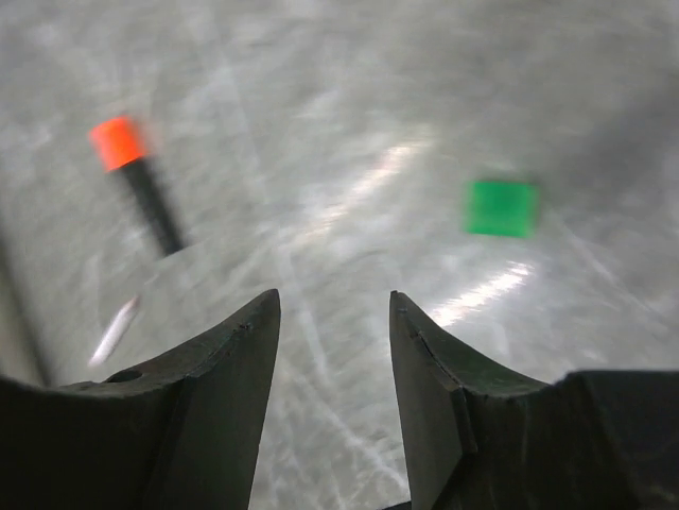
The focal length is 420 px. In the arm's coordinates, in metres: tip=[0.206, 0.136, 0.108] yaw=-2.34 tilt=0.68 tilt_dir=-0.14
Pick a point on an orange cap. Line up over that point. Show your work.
Orange cap: pixel (117, 140)
Where the gripper would land: (419, 230)
Gap right in the picture ≈ -0.222 m
Gap up in the picture ≈ 0.045 m
Picture right, in the arm's axes = (cos(yaw), sin(yaw)) = (cos(-2.34), sin(-2.34)) = (-0.696, -0.718)
Picture up, in the arm's axes = (-sin(yaw), cos(yaw)) = (0.718, -0.696)
Move = gap right * picture right + gap up * picture up = -0.222 * (-0.696, -0.718) + 0.045 * (0.718, -0.696) = (0.187, 0.128) m
Target = tip + move = (0.206, 0.136) + (0.187, 0.128) = (0.393, 0.264) m
Distance to move = sqrt(0.187^2 + 0.128^2) = 0.227 m
Lined up before moving (within 0.02 m)? 0.227 >= 0.02, so no
